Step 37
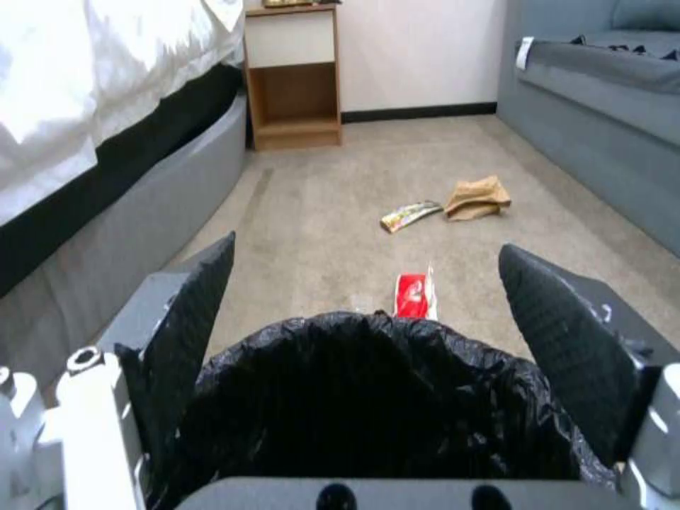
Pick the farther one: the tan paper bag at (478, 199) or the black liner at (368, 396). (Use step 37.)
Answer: The tan paper bag.
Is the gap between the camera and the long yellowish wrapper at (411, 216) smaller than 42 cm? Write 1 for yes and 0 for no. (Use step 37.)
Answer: 0
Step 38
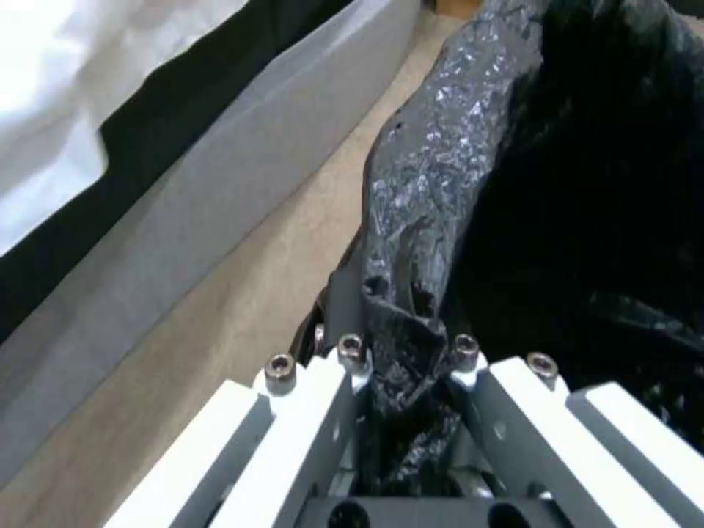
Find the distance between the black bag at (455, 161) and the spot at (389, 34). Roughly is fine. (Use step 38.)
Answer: approx 71 cm
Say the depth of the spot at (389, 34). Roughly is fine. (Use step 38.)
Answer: Maybe 74 cm.
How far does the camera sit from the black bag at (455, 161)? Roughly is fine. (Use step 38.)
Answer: Somewhere near 11 cm.
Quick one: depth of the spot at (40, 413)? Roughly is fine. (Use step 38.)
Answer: It's 42 cm away.
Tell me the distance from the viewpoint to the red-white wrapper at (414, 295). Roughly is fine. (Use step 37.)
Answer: 68 cm.
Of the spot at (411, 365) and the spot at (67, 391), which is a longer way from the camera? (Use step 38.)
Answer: Farther: the spot at (67, 391)
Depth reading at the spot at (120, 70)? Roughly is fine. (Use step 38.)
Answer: About 28 cm.
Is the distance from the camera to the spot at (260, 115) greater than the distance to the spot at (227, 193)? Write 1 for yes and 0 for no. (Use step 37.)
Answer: 1
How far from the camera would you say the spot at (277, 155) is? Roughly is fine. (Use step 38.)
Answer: The camera is 59 cm from the spot at (277, 155).
